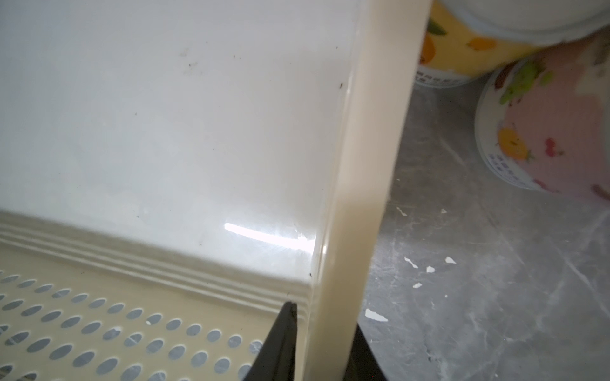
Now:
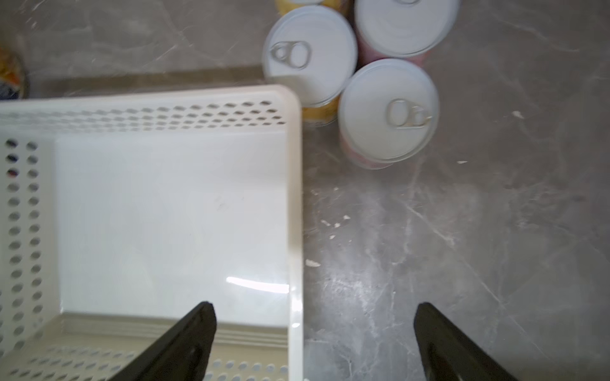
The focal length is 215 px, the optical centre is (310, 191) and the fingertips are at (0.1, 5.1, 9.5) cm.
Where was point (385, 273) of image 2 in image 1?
[491, 349]
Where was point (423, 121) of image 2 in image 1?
out of view
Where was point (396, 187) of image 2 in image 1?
[559, 227]
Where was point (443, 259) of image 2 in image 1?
[596, 349]
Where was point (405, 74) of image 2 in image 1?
out of view
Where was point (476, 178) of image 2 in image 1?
out of view
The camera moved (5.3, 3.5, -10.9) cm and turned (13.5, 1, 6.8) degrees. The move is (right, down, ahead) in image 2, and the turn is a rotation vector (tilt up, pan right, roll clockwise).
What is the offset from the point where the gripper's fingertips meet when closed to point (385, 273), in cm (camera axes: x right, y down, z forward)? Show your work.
Match in image 1: (491, 349)
Lens distortion: small
Corrected for the turn = (491, 349) rotated by (-13.5, -1, -6.8) degrees = (549, 411)
Shift in x = 549 - 385 = 164 px
Pixels from centre = 549 - 310 = 239 px
Depth = (focal length · move right - pixels from centre · move ahead) / shift = (215 · 5.3 - 239 · (-10.9)) / 164 = (1139.5 - (-2605.1)) / 164 = 3744.6 / 164 = 22.8 cm
Right of the camera ≈ 8.1 cm
Down from the camera ≈ 8.1 cm
From the fingertips = (right, down, depth) - fingertips = (8.1, 8.1, 22.8) - (0.1, 5.1, 9.5) = (8.0, 3.0, 13.3) cm
Between the fingers? no
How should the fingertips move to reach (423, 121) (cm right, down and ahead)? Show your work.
Match in image 1: out of view, so can't triangulate
Depth ≈ 17.1 cm
Right of the camera ≈ 9.0 cm
Down from the camera ≈ -5.2 cm
From the fingertips = (right, down, depth) - fingertips = (9.0, -5.2, 17.1) - (0.1, 5.1, 9.5) = (8.9, -10.3, 7.6) cm
Between the fingers? no
